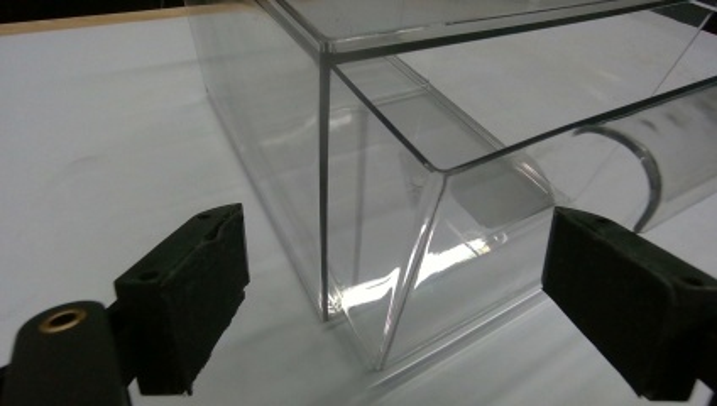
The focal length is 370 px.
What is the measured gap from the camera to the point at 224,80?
0.614 feet

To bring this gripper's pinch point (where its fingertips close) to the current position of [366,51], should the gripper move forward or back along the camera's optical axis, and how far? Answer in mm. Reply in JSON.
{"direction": "back", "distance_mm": 41}

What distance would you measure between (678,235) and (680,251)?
12 mm

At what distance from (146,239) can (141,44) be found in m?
0.208

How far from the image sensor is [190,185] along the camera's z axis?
195 mm

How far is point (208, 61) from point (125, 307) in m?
0.182

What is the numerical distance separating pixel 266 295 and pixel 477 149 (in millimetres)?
158

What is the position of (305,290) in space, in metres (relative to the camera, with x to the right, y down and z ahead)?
(-0.023, 0.038, 0.159)

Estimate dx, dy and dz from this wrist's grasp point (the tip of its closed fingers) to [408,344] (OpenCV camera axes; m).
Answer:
(0.010, 0.049, 0.033)

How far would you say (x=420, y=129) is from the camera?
0.245 meters

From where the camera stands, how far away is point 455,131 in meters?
0.248

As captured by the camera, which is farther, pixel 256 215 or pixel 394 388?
pixel 256 215

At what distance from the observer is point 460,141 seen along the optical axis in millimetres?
240

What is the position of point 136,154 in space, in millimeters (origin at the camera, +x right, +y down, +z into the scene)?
(-127, -28, 208)

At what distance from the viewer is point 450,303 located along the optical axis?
16.0cm

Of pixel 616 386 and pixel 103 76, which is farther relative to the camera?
pixel 103 76

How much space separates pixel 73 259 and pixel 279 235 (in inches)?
3.52

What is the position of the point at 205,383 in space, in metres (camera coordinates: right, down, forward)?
(-0.055, 0.065, 0.131)

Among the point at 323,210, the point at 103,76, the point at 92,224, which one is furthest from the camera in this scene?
the point at 103,76

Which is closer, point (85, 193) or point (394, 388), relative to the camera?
point (394, 388)

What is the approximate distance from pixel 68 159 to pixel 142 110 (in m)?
0.054

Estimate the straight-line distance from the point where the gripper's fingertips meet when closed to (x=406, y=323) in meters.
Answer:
0.059

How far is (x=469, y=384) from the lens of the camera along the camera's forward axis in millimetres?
138

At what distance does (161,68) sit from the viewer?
10.73 inches

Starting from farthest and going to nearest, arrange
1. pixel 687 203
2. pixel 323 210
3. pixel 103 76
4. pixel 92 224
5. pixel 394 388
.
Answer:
pixel 103 76 > pixel 687 203 > pixel 92 224 > pixel 394 388 > pixel 323 210

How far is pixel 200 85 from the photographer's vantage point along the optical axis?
261 millimetres

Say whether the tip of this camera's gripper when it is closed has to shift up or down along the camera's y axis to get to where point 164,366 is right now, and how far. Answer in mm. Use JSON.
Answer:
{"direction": "down", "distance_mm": 23}
